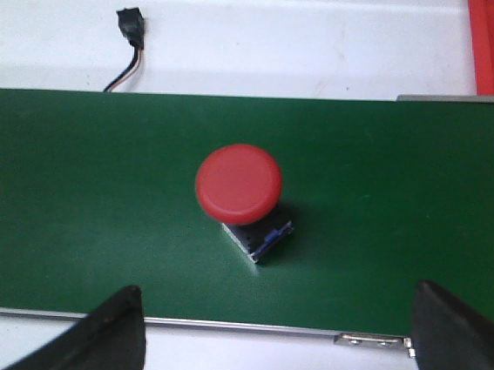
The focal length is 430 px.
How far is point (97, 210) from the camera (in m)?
0.27
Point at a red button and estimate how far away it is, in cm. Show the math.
Location: (239, 182)
Edge pixels: (196, 184), (281, 184)
Apparent span = 281 - 196 = 85 px
Actual span ≈ 4.0 cm
Distance = focal length · actual span / apparent span = 430 · 4.0 / 85 = 20.2 cm
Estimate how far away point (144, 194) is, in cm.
26.8
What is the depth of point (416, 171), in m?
0.26
